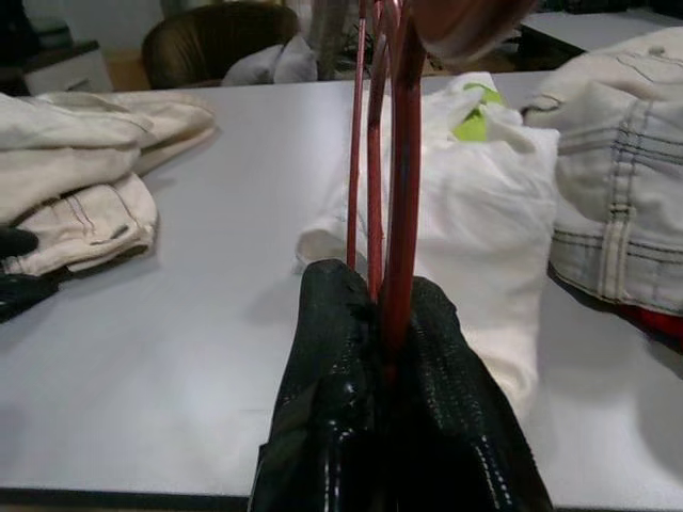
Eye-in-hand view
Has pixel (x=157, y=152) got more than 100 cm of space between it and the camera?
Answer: nope
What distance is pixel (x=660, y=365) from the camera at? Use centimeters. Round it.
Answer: 23 cm.
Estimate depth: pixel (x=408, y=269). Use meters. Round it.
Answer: About 0.07 m.
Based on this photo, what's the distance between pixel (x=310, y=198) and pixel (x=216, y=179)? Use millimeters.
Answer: Estimated: 117 mm.
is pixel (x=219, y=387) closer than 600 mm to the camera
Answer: yep
